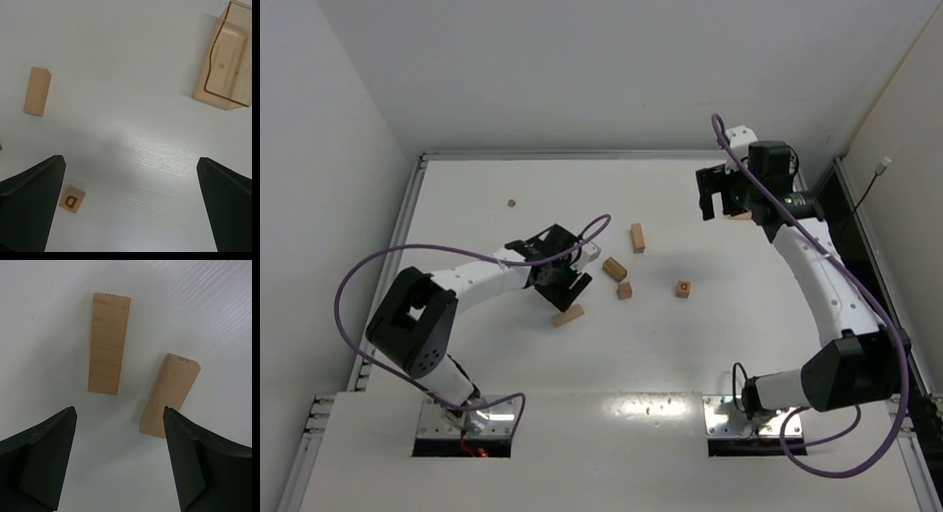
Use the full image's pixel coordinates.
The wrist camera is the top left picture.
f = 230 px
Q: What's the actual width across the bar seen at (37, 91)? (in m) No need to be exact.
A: 0.03m
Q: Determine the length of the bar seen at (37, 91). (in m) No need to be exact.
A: 0.08m
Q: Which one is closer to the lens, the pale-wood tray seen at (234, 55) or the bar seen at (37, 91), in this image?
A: The bar
